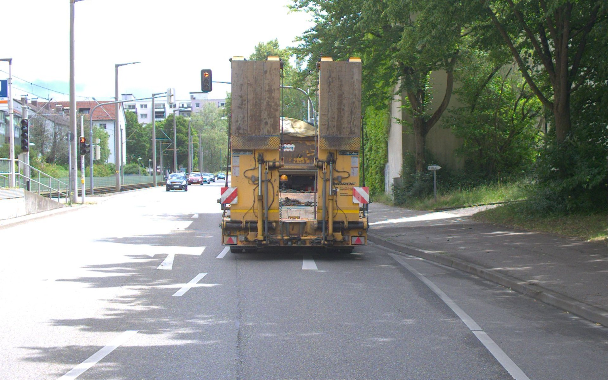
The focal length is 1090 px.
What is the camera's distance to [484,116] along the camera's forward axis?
127 ft

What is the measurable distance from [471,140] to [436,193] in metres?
3.39

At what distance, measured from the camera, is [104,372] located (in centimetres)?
848

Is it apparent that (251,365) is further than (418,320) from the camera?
No

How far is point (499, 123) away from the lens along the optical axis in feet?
136

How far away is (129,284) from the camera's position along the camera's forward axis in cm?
1506

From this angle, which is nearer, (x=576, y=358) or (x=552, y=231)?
(x=576, y=358)

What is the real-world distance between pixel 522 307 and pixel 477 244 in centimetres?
860

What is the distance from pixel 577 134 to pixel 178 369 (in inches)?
787

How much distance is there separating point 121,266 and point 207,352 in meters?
8.69

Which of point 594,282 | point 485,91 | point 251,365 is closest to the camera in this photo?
point 251,365

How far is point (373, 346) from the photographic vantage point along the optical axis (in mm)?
9730

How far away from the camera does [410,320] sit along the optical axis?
38.2 feet

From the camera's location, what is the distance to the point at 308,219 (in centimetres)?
1860

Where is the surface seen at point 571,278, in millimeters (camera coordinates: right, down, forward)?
(3670, 1249, 14788)

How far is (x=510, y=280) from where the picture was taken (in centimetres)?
1497

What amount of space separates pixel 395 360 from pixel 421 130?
1285 inches

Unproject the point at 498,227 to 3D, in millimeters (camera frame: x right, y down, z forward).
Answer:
(4815, 994, 26532)

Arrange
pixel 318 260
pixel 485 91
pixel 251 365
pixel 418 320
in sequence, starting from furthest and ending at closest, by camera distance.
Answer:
pixel 485 91 → pixel 318 260 → pixel 418 320 → pixel 251 365

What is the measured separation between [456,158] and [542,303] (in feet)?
94.0

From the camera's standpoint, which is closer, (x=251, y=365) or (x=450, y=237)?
(x=251, y=365)

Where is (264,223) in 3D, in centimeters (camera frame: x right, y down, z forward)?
(-63, 62, 1824)

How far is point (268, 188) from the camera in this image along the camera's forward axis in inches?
713
